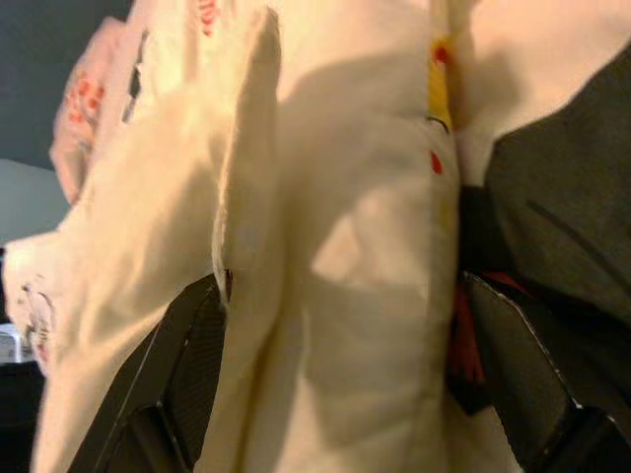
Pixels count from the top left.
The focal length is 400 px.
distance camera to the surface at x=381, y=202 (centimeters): 11.7
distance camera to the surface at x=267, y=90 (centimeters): 9.8
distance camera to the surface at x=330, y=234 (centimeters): 11.5
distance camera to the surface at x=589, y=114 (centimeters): 11.2
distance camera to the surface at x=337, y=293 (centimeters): 11.3
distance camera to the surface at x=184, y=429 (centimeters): 8.0
